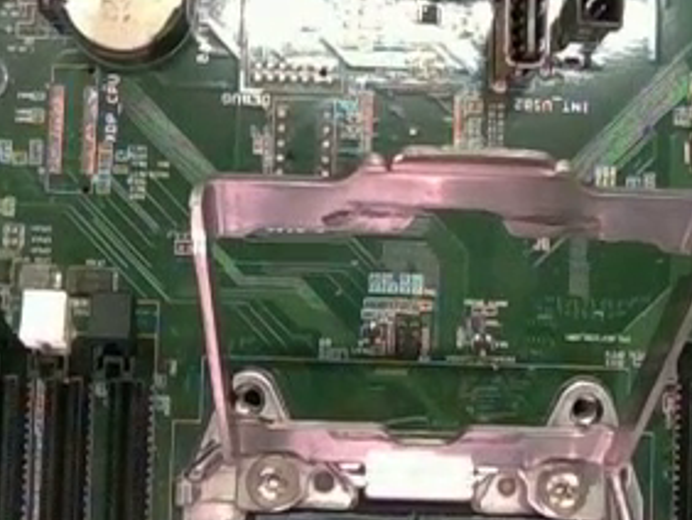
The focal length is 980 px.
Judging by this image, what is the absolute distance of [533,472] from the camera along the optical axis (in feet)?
0.506

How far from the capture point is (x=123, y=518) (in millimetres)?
158

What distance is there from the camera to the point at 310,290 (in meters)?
0.163

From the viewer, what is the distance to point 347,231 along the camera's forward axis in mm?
162

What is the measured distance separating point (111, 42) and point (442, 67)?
0.180 ft

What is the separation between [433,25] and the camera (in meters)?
0.166

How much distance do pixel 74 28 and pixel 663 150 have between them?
0.101 metres

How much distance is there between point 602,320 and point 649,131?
0.109ft

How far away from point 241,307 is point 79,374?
2.8cm

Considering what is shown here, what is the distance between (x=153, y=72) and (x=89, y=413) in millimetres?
58

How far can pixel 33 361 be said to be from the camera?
0.154 meters

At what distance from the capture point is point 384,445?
0.155m

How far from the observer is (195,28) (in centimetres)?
16.6

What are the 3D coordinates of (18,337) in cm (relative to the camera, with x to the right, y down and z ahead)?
(-5.2, 1.2, 15.5)

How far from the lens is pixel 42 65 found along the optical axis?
0.542 feet

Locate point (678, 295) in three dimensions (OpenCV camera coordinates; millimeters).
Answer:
(56, 6, 163)

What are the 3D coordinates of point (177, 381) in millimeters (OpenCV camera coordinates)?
(-28, 20, 161)
